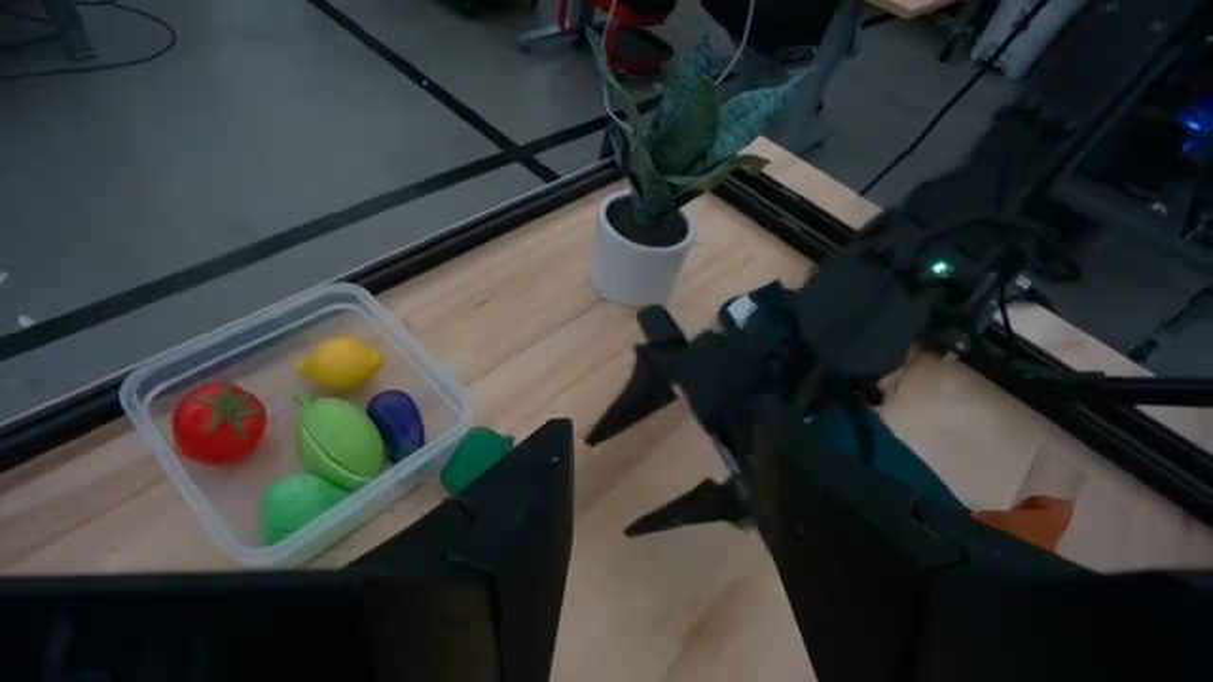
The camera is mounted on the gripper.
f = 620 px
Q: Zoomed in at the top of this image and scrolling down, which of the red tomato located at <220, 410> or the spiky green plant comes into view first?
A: the spiky green plant
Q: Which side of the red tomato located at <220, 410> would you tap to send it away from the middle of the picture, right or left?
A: right
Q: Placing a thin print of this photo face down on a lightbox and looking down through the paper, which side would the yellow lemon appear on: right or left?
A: right
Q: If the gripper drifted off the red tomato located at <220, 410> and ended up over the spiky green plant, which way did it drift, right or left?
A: right
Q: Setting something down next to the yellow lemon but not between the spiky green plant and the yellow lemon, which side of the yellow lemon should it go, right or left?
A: left
